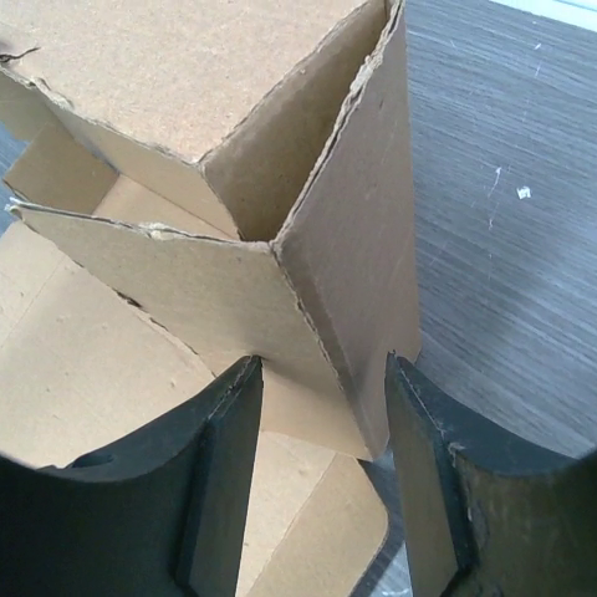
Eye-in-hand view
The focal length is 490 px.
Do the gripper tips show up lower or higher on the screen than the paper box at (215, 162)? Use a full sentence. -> In the picture, the gripper tips appear lower than the paper box at (215, 162).
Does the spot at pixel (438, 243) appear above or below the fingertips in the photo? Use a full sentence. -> The spot at pixel (438, 243) appears above the fingertips in the photo.
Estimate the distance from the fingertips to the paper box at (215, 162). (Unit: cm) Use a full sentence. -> The distance from the fingertips to the paper box at (215, 162) is 7.5 centimeters.
